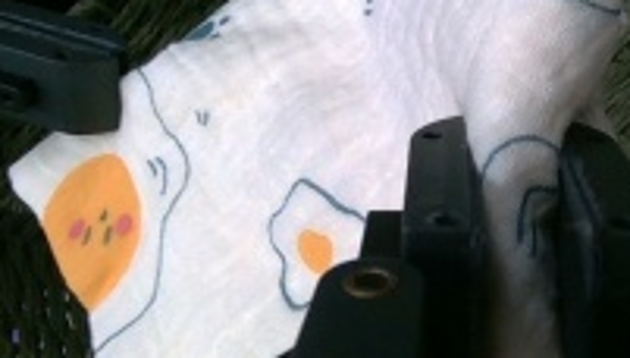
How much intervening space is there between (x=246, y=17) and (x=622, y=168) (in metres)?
0.116

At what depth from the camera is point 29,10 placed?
191 mm

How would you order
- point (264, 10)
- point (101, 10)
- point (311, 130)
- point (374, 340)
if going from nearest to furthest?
point (374, 340)
point (311, 130)
point (264, 10)
point (101, 10)

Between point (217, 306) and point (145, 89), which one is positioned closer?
point (217, 306)

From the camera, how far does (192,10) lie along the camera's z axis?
0.896 feet

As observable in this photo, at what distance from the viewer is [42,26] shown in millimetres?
186

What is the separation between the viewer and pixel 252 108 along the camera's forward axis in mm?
165

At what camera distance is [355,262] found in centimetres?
7.5

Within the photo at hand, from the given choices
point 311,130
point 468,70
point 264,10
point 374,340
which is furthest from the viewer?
point 264,10

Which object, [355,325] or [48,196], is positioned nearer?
[355,325]

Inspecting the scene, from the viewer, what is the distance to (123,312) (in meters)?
0.176

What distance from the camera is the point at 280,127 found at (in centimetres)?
15.5

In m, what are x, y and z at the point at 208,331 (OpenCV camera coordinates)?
(-0.021, 0.031, 0.151)

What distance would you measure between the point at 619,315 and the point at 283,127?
0.319 feet

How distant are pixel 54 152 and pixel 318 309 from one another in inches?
5.96

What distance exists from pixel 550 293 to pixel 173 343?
0.316 feet

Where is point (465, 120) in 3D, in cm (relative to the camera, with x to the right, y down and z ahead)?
(2.3, -0.9, 10.0)

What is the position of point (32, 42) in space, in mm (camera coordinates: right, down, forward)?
(-69, -34, 181)

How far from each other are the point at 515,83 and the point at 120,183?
12.3 centimetres

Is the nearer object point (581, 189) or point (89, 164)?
point (581, 189)

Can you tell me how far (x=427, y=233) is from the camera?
0.248 feet

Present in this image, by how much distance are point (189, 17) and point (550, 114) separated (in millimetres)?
209

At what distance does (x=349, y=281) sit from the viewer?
0.072 m
